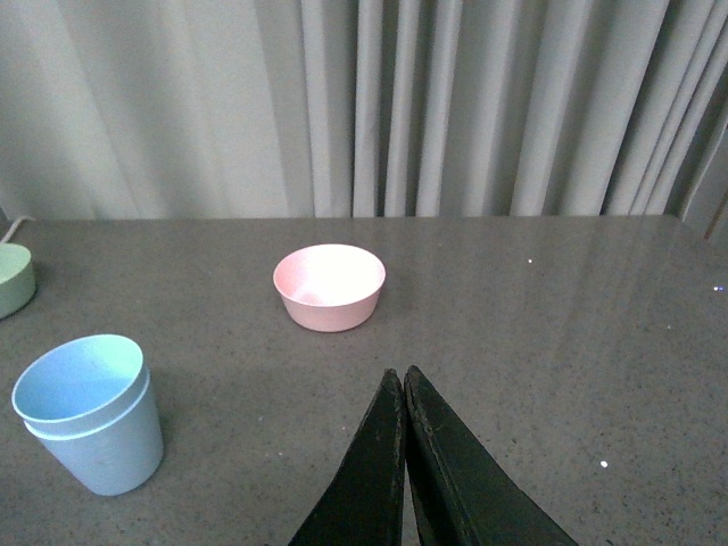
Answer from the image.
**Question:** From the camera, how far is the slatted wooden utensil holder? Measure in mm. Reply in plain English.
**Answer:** This photo doesn't show any slatted wooden utensil holder.

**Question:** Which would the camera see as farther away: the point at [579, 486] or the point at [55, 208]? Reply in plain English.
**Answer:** It would be the point at [55, 208].

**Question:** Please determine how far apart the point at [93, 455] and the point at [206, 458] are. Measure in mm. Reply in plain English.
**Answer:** My estimate is 85 mm.

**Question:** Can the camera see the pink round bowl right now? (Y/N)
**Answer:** Y

